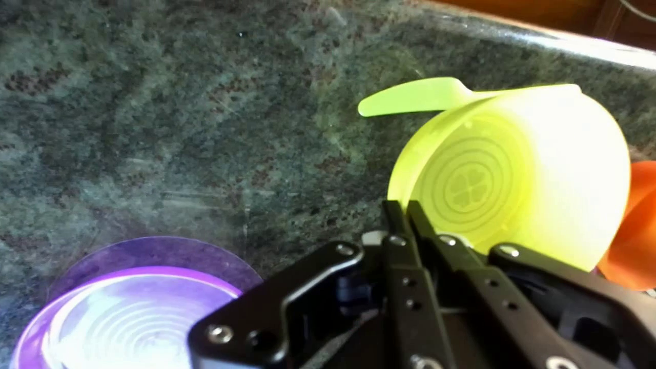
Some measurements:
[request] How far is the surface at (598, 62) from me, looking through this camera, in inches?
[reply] 11.1 in.
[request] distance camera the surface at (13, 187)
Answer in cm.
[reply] 23.4 cm.
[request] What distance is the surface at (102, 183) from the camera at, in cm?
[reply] 24.4 cm.
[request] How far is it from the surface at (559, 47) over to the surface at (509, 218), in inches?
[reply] 5.5 in.
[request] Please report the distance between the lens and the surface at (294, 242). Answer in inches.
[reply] 11.6 in.
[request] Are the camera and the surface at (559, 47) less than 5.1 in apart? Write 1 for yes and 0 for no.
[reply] 0
